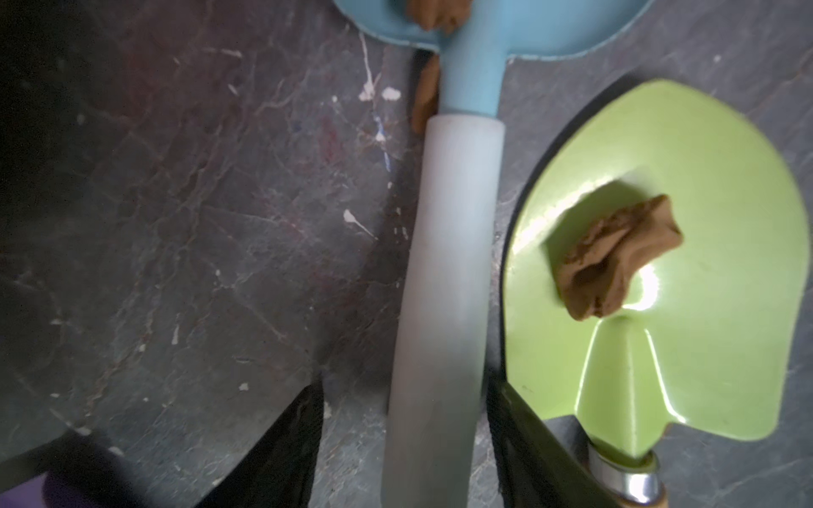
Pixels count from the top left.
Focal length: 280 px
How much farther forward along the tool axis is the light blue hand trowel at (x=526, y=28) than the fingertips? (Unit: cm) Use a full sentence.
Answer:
For the fingertips to be even with the light blue hand trowel at (x=526, y=28), the arm must advance 1.8 cm.
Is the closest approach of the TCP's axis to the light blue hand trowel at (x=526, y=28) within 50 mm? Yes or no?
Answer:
No
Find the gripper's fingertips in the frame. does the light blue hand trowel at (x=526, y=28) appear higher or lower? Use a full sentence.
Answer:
The light blue hand trowel at (x=526, y=28) is higher in the frame.
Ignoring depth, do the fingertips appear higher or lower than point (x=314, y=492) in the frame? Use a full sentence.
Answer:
In the frame, the fingertips appear higher than point (x=314, y=492).
